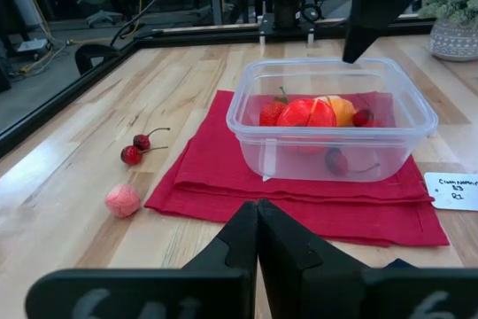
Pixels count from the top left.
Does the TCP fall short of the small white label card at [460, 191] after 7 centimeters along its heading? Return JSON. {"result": true}
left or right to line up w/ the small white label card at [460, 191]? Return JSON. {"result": "right"}
